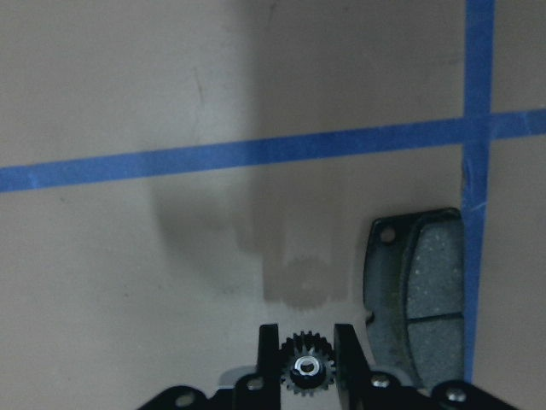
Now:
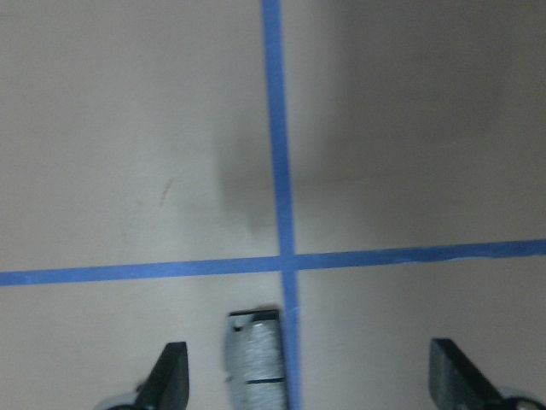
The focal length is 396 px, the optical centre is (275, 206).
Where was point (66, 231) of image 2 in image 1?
[100, 85]
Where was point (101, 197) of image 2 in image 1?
[166, 17]
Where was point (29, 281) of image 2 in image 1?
[36, 183]
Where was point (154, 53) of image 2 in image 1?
out of view
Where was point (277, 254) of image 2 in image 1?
[461, 114]
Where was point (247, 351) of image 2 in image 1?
[405, 276]
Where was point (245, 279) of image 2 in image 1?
[404, 161]
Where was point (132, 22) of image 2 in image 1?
out of view
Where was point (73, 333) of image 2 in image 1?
[115, 269]
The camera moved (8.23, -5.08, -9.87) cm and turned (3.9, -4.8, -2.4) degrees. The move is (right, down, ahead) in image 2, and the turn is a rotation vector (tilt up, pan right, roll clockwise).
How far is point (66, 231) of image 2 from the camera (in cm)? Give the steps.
Same point in image 1: (100, 85)
Lens distortion: small
Without the rotation = (100, 85) rotated by (-3.9, 4.8, 2.4) degrees = (145, 111)
Disparity in y = 111 - 231 = -120 px
Pixels from centre = 111 - 206 = -95 px
Depth = (focal length * move down - pixels from centre * move ahead) / disparity = (396 * (-5.08) - (-95) * (-9.87)) / (-120) = (-2011.68 - 937.65) / (-120) = -2949.33 / (-120) = 24.6 cm
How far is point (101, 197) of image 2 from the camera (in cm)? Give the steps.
Same point in image 1: (166, 17)
Lens distortion: small
Without the rotation = (166, 17) rotated by (-3.9, 4.8, 2.4) degrees = (211, 49)
Disparity in y = 49 - 197 = -148 px
Pixels from centre = 49 - 206 = -157 px
Depth = (focal length * move down - pixels from centre * move ahead) / disparity = (396 * (-5.08) - (-157) * (-9.87)) / (-148) = (-2011.68 - 1549.59) / (-148) = -3561.27 / (-148) = 24.1 cm
